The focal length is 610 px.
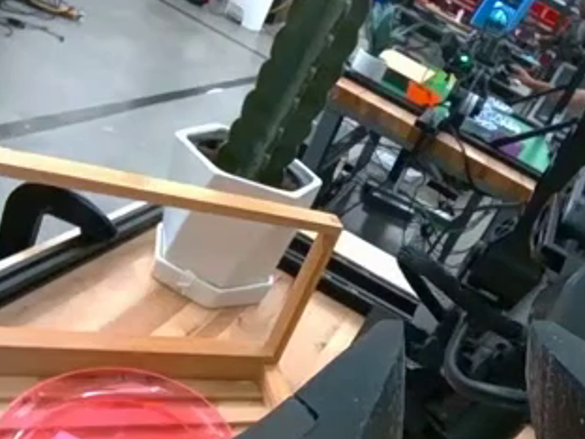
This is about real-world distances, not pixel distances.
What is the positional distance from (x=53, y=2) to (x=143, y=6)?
3.555 ft

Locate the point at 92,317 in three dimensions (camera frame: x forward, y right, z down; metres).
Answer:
(0.562, -0.167, 0.085)

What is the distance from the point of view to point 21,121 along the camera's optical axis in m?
2.813

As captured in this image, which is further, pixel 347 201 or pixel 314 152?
pixel 347 201

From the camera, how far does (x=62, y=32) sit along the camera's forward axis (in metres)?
3.928

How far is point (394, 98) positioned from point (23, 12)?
2.928 meters

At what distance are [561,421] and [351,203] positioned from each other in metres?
2.827

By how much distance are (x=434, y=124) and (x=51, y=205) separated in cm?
130.9

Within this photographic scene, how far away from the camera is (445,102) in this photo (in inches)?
76.21

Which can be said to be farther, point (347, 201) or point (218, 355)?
point (347, 201)

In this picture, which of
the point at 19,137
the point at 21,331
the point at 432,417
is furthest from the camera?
the point at 19,137

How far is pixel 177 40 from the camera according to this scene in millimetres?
4700

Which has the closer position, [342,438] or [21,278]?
[342,438]

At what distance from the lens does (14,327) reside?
20.55 inches

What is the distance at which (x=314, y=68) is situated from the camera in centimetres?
56.6

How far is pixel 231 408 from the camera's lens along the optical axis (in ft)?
1.721

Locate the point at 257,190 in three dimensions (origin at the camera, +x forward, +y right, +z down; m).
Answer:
(0.564, -0.028, -0.026)

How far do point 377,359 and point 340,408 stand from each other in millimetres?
16

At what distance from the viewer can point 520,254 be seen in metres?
0.614

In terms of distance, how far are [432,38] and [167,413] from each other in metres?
2.843

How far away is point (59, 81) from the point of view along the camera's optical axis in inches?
129.72

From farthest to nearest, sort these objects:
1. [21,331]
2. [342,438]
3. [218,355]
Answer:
[218,355] → [21,331] → [342,438]

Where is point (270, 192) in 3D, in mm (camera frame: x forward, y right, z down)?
(567, -17, -24)
